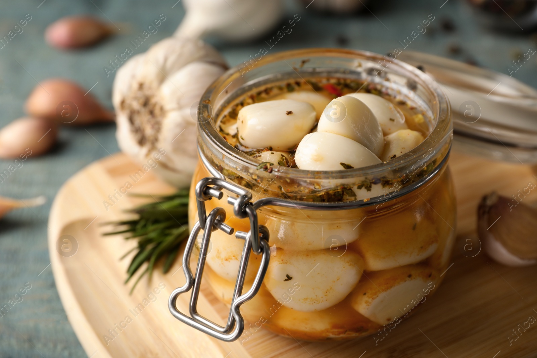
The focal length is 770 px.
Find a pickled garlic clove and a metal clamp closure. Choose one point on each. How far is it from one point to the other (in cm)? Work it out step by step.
Pickled garlic clove: pixel (313, 277), depth: about 24.3 cm
Metal clamp closure: pixel (250, 245), depth: about 23.2 cm
Offset in the image plane: about 2.3 cm
Depth offset = 24.3 - 23.2 = 1.1 cm
Straight-line distance = sqrt(offset in the image plane^2 + depth offset^2) = sqrt(2.3^2 + 1.1^2) = 2.5 cm
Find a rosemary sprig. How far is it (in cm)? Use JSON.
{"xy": [155, 232], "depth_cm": 32.7}
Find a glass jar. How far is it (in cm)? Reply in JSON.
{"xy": [350, 216], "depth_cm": 24.0}
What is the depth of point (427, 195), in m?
0.256
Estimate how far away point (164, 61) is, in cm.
36.8
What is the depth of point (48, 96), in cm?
46.8
